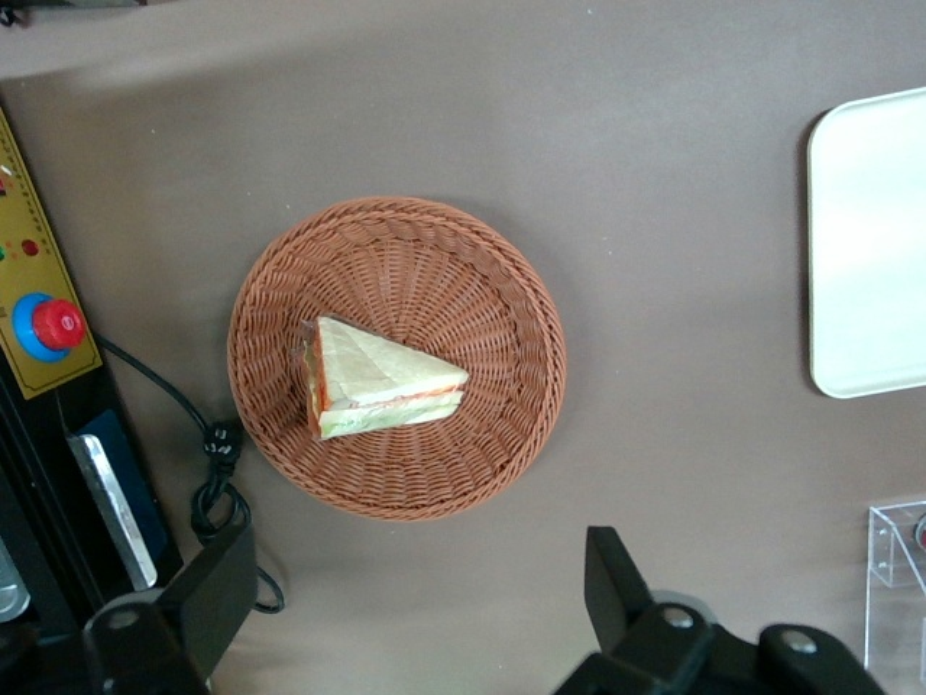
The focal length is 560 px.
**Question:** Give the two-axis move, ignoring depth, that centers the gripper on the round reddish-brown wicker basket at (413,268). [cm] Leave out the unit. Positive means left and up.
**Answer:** (3.4, 7.2)

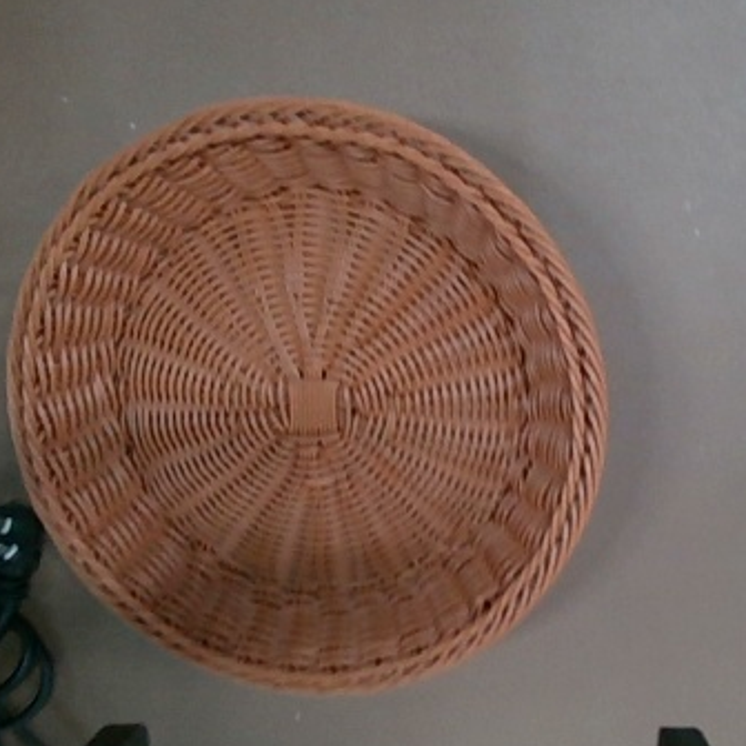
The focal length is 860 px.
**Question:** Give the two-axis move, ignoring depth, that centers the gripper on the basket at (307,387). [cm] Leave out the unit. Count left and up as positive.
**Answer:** (7.4, 4.4)

